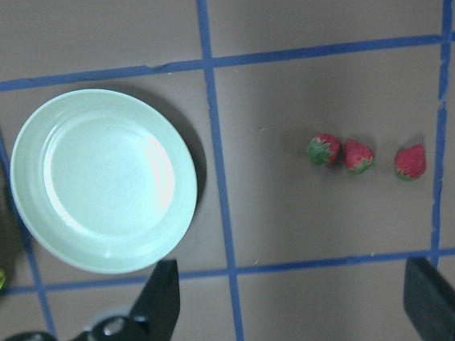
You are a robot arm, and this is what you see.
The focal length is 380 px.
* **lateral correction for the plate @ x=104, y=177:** left
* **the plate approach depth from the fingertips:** 24.9 cm
